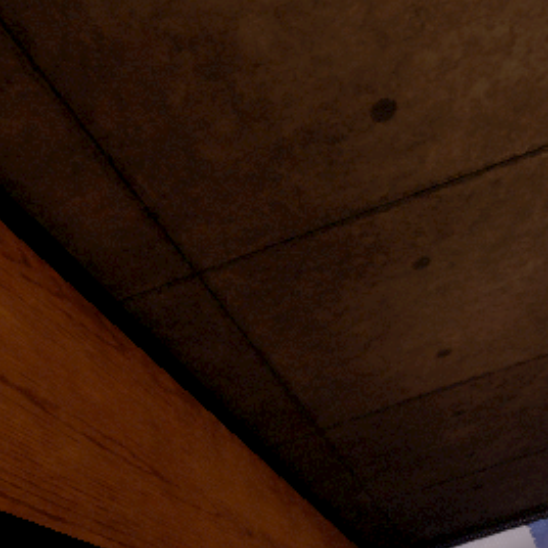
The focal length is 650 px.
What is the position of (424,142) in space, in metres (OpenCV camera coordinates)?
(0.47, -0.39, 2.00)

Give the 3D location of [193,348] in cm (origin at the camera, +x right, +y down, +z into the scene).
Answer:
(-31, 31, 264)

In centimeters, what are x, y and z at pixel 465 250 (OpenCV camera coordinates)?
(74, -8, 245)

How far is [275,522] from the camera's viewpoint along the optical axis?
129 inches

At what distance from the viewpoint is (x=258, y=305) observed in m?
2.49

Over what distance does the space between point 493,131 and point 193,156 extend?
0.91 m

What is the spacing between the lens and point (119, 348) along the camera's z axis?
91.3 inches

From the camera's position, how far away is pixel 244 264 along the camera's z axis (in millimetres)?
2301

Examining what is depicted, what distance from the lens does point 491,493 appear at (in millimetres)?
4943

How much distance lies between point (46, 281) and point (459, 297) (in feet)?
5.22

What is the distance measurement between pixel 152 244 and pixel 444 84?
1011 millimetres

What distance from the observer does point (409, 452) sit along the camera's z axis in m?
3.93

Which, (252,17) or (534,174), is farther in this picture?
(534,174)

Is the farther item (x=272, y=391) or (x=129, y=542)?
(x=272, y=391)

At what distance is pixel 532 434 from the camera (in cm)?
409

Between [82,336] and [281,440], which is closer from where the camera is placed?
[82,336]

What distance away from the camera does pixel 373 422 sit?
3481 millimetres

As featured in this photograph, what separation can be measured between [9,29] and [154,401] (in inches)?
52.0

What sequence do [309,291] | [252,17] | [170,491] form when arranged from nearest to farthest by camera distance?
[252,17] < [170,491] < [309,291]

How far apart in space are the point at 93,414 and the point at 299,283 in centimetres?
87

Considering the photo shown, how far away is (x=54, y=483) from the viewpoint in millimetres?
1653

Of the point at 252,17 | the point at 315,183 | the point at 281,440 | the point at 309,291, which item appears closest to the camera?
the point at 252,17

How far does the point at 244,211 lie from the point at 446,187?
68cm
